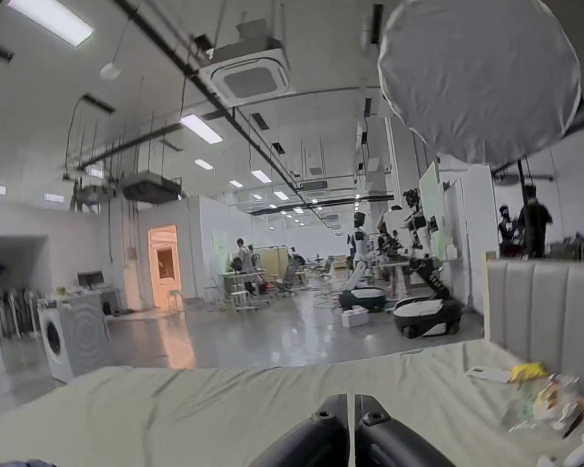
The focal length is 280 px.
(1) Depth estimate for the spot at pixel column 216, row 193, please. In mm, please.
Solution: 7971
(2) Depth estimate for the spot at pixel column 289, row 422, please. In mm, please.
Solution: 652
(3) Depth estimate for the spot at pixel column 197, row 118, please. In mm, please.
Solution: 4320
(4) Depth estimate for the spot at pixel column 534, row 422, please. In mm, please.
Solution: 354
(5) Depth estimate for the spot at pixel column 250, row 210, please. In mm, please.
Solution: 7902
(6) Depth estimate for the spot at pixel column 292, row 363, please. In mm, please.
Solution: 2455
